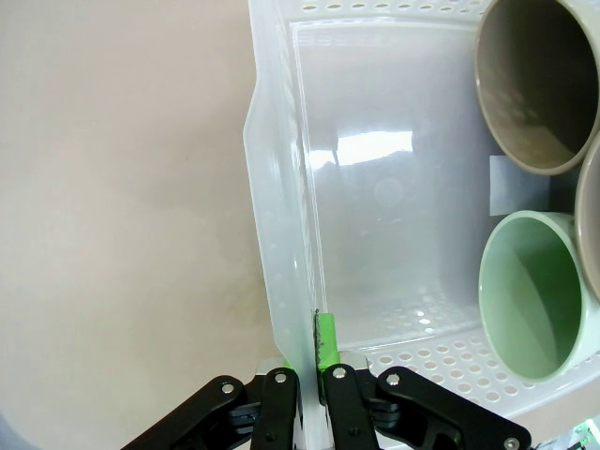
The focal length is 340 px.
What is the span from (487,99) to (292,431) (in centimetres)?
18.8

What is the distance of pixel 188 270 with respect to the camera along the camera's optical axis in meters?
0.207

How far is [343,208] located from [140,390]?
0.713 feet

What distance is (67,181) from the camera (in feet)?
0.643

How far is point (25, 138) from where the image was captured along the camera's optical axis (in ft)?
0.621

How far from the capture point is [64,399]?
252mm

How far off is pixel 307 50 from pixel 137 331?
0.219 meters

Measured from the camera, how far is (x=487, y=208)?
0.192m

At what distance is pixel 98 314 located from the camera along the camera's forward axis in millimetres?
221

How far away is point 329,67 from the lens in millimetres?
175

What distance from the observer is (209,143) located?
0.186 metres

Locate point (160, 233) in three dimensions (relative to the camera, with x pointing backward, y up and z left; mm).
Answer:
(-201, -3, 87)

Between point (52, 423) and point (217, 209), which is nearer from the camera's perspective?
point (217, 209)

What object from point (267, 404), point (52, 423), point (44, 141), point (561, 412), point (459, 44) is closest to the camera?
point (267, 404)

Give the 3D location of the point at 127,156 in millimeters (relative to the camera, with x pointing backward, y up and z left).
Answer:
(-190, 46, 107)

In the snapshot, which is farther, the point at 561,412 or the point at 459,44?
the point at 561,412

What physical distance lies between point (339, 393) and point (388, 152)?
13.8cm
